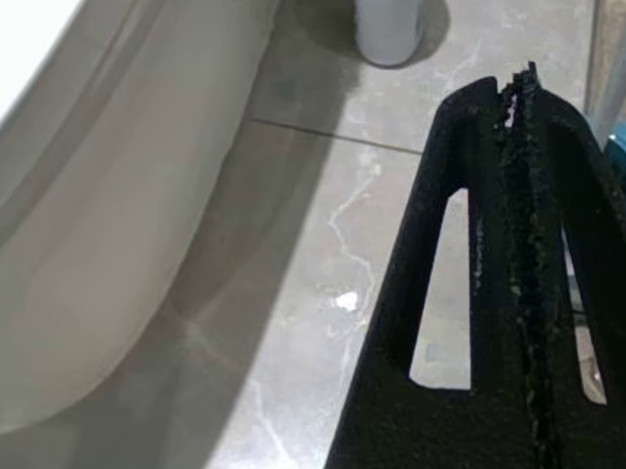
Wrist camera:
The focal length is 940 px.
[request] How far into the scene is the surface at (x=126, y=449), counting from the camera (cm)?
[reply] 73.6cm.
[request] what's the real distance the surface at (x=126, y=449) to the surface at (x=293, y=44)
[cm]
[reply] Best guess: 38.4cm.
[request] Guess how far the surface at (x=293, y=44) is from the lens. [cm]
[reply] That's 87.3cm.
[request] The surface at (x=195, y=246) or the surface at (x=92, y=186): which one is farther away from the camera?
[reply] The surface at (x=195, y=246).
